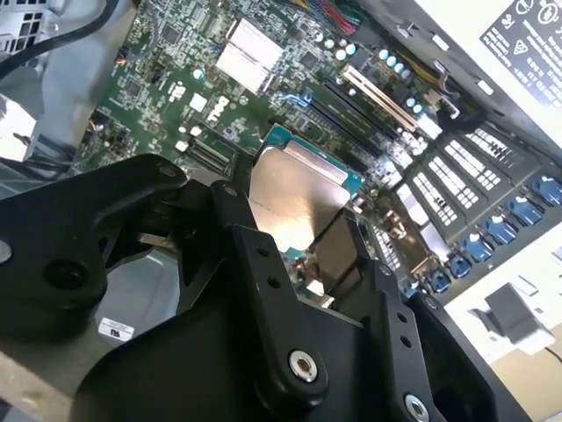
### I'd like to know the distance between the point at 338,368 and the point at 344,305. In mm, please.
43

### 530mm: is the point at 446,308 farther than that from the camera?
Nope.

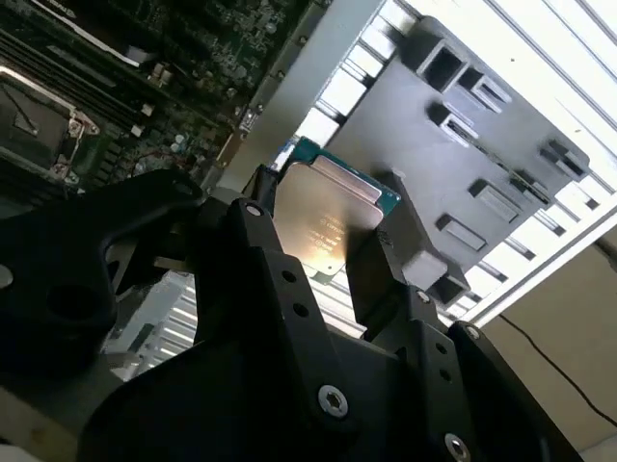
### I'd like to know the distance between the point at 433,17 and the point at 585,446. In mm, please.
2942

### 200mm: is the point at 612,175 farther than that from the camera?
Yep.

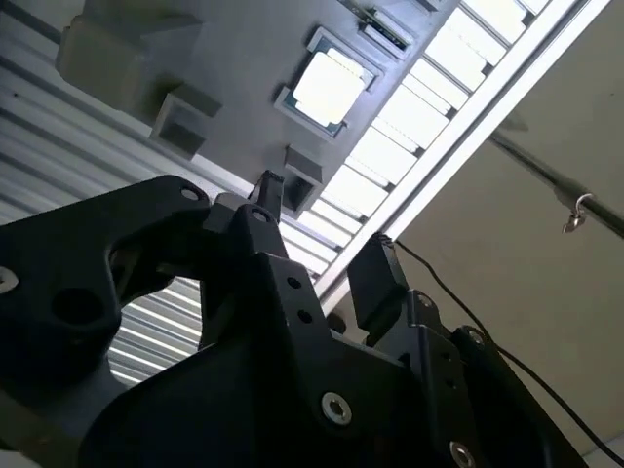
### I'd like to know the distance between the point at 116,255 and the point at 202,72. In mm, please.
245

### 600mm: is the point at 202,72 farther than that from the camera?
Nope.

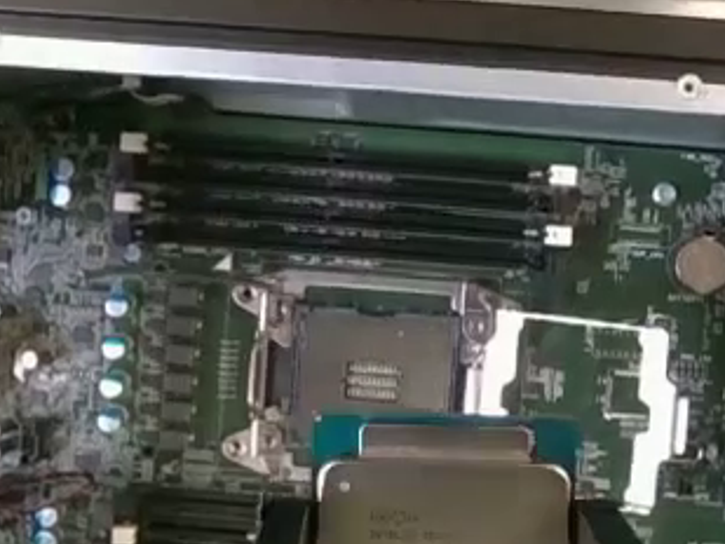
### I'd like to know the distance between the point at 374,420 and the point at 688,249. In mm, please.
199

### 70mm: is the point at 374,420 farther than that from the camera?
Yep.

